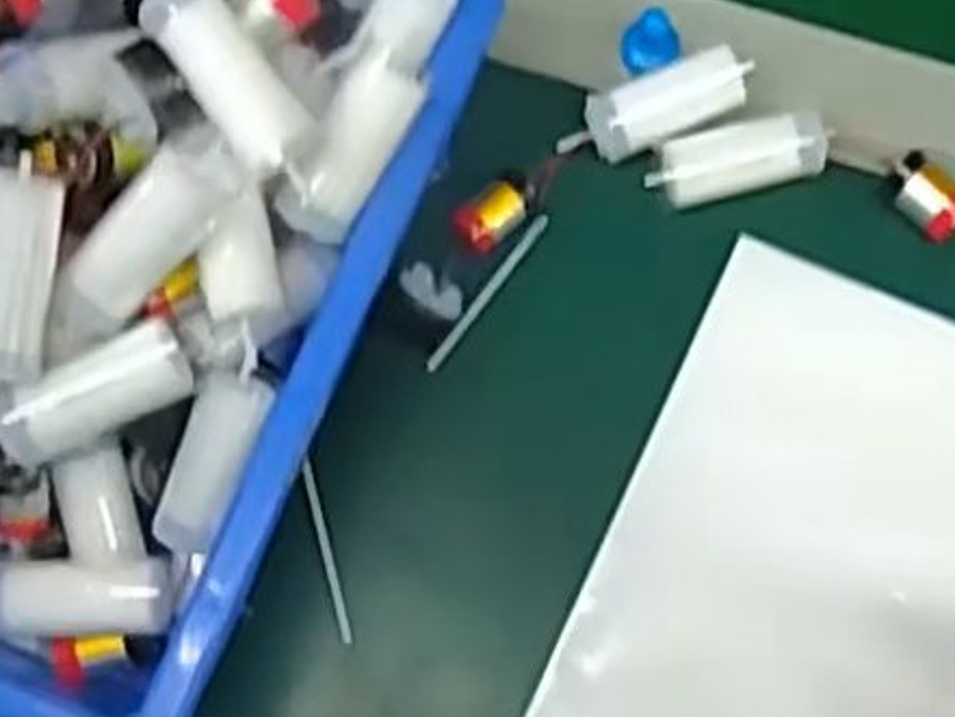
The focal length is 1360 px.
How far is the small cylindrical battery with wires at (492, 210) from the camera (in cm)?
41.6
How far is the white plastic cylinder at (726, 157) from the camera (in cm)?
41.4
